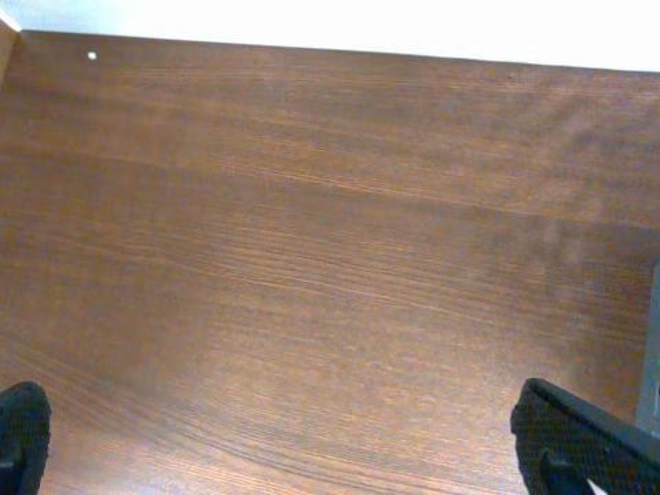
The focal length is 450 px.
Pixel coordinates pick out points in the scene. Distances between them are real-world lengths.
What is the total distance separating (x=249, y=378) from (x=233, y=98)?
11.44 inches

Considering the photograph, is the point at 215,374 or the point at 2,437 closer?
the point at 2,437

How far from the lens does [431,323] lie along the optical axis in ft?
1.347

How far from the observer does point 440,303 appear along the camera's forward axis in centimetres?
41.3

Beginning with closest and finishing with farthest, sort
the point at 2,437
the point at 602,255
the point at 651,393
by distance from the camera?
1. the point at 2,437
2. the point at 651,393
3. the point at 602,255

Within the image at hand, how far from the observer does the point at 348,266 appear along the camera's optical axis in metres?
0.427

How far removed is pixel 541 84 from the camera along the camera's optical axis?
0.442m

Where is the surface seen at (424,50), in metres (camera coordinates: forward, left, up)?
(0.452, -0.093, 0.197)

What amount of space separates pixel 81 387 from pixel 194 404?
0.398 ft

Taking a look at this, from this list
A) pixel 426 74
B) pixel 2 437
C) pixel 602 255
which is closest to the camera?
pixel 2 437

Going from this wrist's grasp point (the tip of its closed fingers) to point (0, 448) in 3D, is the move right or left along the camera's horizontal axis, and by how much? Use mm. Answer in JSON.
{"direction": "left", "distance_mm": 44}

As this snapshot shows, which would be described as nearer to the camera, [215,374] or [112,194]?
[215,374]

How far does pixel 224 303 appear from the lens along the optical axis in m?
0.432

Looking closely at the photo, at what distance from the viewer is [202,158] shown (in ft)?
1.517

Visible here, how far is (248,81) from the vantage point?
47.4 cm

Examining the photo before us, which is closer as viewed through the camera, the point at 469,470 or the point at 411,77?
the point at 469,470

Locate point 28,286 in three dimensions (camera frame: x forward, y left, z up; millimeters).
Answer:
(456, 325, -42)

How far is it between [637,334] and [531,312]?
8.5 cm

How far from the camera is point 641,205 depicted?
0.413m

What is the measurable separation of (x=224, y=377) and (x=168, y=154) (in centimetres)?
24.0

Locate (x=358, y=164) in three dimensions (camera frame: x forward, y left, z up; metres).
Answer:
(0.445, -0.027, 0.082)

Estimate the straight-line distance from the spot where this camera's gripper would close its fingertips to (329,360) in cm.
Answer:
32.6

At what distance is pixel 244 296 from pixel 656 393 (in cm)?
34.8

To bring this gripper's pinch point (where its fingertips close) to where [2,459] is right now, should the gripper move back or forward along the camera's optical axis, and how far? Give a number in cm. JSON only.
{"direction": "back", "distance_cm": 2.8}

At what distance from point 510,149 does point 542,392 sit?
1.261 ft

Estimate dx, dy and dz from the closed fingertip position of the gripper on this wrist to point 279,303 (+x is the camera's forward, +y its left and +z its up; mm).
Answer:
(332, 41, -19)

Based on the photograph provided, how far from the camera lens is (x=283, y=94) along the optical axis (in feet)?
1.533
